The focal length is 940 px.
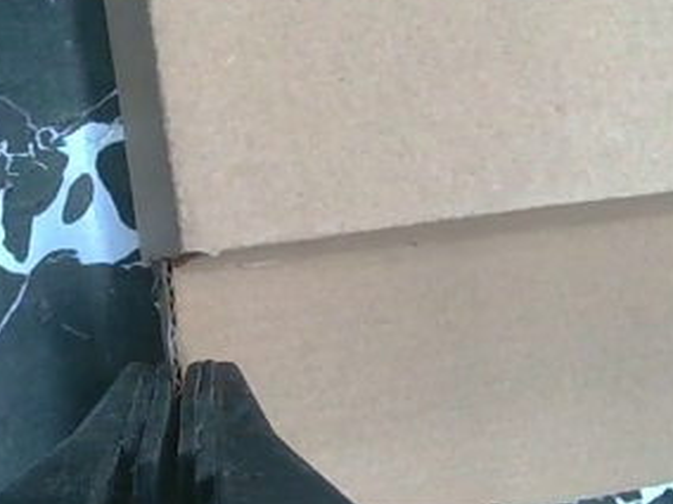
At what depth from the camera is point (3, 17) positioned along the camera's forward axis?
0.570 feet

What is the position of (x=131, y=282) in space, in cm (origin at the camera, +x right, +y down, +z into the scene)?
(-4.0, 0.6, 17.8)

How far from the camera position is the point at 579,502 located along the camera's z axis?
196 millimetres

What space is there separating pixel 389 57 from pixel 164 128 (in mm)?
32

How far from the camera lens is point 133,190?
0.578ft

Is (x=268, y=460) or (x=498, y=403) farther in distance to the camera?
(x=498, y=403)

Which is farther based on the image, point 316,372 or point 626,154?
point 316,372

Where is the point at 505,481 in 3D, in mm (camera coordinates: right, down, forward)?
(33, 46, 190)

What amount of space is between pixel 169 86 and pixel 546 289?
3.81 inches

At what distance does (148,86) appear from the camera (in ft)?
0.410

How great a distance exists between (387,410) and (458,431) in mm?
15

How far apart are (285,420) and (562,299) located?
0.197 feet

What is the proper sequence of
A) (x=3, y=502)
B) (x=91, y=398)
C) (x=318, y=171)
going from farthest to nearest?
(x=91, y=398), (x=318, y=171), (x=3, y=502)

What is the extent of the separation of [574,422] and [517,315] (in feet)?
0.084

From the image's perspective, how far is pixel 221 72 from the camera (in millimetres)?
123

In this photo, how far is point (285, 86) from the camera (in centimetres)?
12.5

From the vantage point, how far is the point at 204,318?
0.571ft

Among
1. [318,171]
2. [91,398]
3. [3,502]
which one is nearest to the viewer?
[3,502]

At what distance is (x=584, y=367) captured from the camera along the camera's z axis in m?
0.193

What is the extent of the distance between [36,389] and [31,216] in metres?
0.033

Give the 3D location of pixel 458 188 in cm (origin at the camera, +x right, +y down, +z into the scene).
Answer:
(1.6, -0.9, 13.0)

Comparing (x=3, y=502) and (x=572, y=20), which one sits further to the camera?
(x=572, y=20)

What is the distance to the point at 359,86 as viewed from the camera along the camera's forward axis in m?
0.127
